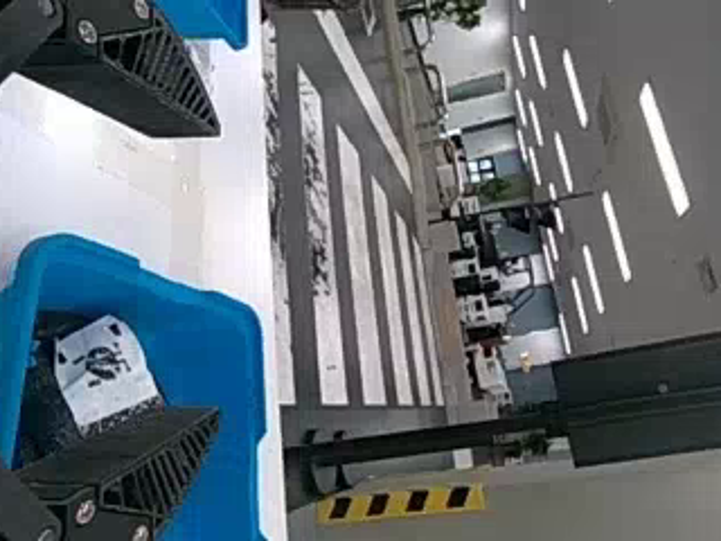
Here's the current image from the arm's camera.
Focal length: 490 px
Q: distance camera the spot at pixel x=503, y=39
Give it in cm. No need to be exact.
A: Roughly 713 cm
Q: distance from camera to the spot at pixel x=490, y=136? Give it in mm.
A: Roughly 7722 mm
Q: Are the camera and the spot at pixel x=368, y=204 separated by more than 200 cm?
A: Yes
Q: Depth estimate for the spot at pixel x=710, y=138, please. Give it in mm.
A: Roughly 3340 mm
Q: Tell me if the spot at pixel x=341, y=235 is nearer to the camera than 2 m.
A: No
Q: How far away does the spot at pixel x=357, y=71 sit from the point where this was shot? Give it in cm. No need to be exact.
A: Roughly 507 cm
